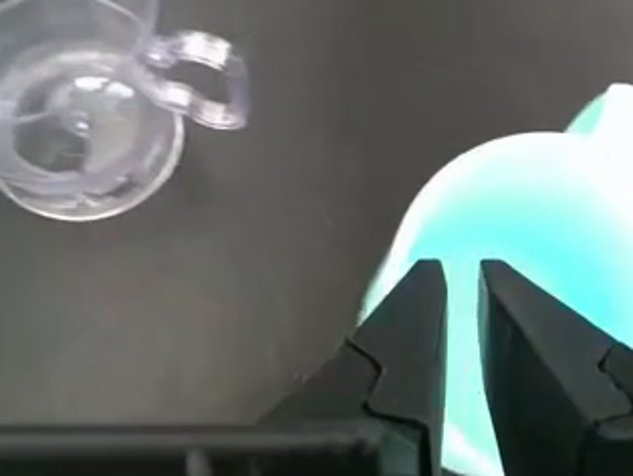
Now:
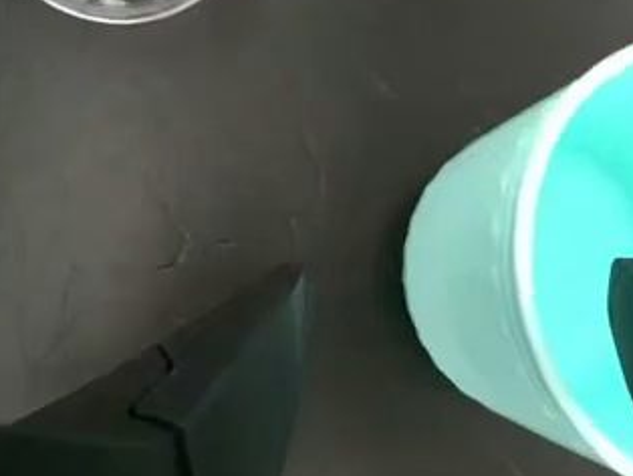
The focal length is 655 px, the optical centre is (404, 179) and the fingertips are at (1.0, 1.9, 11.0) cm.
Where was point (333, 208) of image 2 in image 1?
[297, 333]
